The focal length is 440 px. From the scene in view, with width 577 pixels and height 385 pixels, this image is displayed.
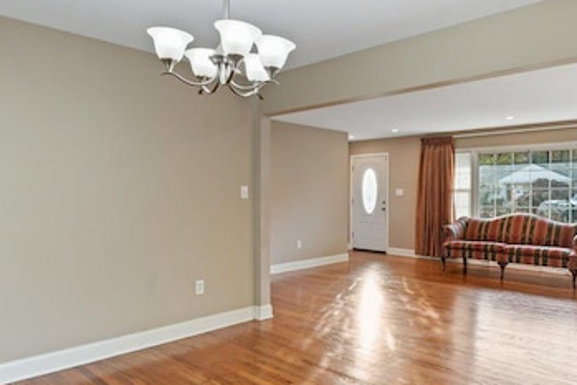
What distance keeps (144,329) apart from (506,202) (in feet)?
20.4

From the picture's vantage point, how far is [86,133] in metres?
3.54

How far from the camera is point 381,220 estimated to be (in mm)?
8844

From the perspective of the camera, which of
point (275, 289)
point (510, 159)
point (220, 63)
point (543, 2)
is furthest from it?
point (510, 159)

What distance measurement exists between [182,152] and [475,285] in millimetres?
4260

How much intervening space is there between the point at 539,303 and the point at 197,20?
4.63m

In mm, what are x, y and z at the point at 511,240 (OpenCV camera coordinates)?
(3527, 757, 6529)

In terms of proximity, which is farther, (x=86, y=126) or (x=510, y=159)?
(x=510, y=159)

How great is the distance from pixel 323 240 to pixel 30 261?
5.16 meters

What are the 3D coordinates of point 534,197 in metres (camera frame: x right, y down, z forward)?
(4.17, 0.09, 6.98)

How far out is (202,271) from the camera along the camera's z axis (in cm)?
416

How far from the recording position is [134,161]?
12.3ft

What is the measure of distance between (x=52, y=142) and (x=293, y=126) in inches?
173

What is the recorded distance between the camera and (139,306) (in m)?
3.77

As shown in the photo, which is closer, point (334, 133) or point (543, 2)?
point (543, 2)

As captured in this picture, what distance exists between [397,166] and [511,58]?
19.7 feet

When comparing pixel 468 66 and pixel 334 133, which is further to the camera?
pixel 334 133

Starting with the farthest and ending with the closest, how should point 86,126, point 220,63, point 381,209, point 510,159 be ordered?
point 381,209 → point 510,159 → point 86,126 → point 220,63

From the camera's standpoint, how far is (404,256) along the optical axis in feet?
27.3

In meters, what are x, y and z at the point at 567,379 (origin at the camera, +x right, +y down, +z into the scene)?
(1.94, 1.29, 2.82)

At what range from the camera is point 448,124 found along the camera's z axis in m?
6.98

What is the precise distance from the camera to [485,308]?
4.62 meters

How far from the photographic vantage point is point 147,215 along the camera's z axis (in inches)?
151
